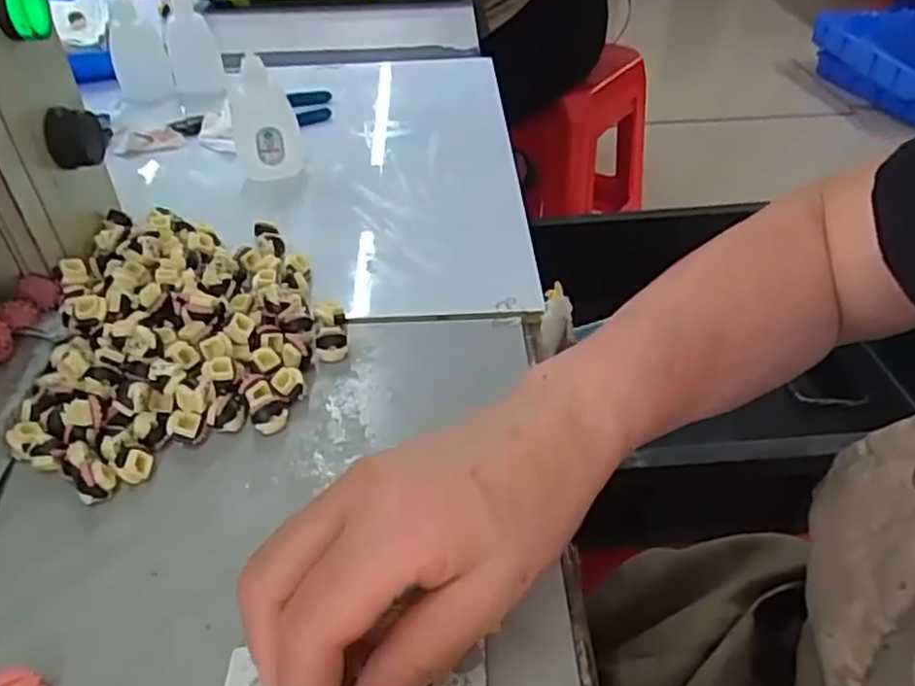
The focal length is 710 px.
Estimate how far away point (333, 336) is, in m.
0.36
